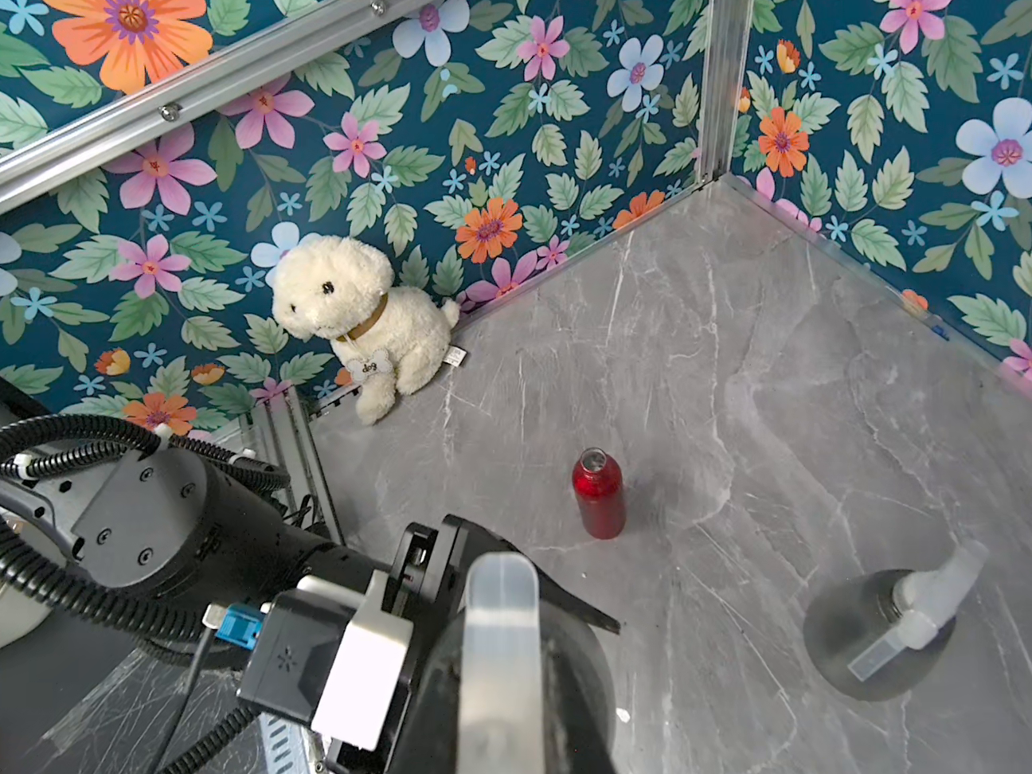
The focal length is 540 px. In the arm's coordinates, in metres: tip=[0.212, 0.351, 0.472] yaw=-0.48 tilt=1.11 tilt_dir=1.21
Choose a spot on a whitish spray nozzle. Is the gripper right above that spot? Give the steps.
Whitish spray nozzle: at (498, 663)
Where the gripper would land: (488, 690)
Error right in the picture ≈ 0.007 m
Error up in the picture ≈ 0.000 m
Picture right, in the arm's axes = (cos(yaw), sin(yaw)) = (cos(-0.48), sin(-0.48)) = (0.887, -0.462)
Picture up, in the arm's axes = (-sin(yaw), cos(yaw)) = (0.462, 0.887)
Move = error right × picture right + error up × picture up = 0.007 × (0.887, -0.462) + 0.000 × (0.462, 0.887) = (0.006, -0.003) m
Goal = tip + move = (0.212, 0.351) + (0.006, -0.003) = (0.218, 0.348) m
Distance to move = √(0.006² + (-0.003)²) = 0.007 m
Lined up (within 0.02 m)? 0.007 < 0.02, so yes
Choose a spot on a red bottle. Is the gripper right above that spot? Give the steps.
Red bottle: at (596, 492)
Where the gripper would land: (488, 690)
Error right in the picture ≈ 0.019 m
Error up in the picture ≈ 0.205 m
Picture right, in the arm's axes = (cos(yaw), sin(yaw)) = (cos(-0.48), sin(-0.48)) = (0.887, -0.462)
Picture up, in the arm's axes = (-sin(yaw), cos(yaw)) = (0.462, 0.887)
Move = error right × picture right + error up × picture up = 0.019 × (0.887, -0.462) + 0.205 × (0.462, 0.887) = (0.112, 0.173) m
Goal = tip + move = (0.212, 0.351) + (0.112, 0.173) = (0.324, 0.524) m
Distance to move = √(0.112² + 0.173²) = 0.206 m
Lined up (within 0.02 m)? 0.206 ≥ 0.02, so no
